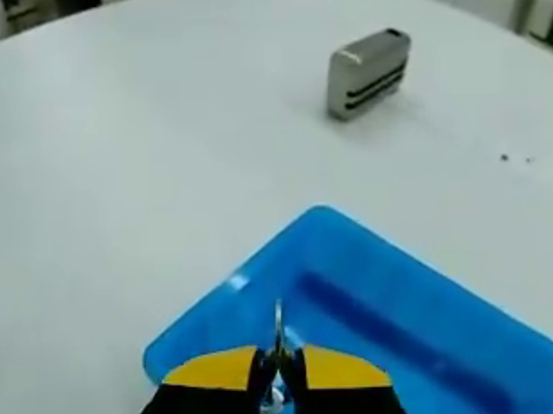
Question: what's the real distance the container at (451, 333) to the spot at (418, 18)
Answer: 25.7 inches.

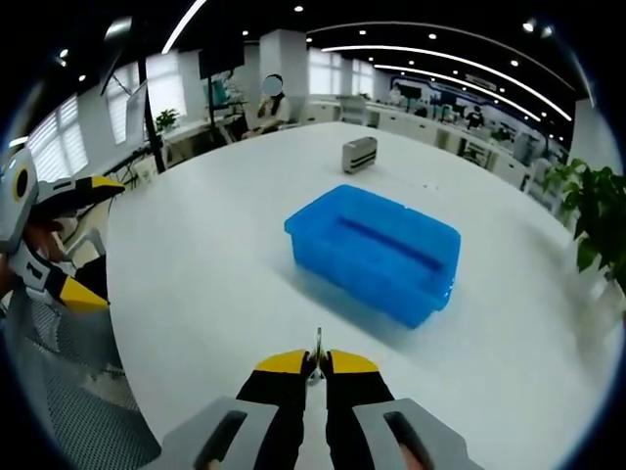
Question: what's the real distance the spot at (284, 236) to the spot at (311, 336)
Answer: 5.6 inches.

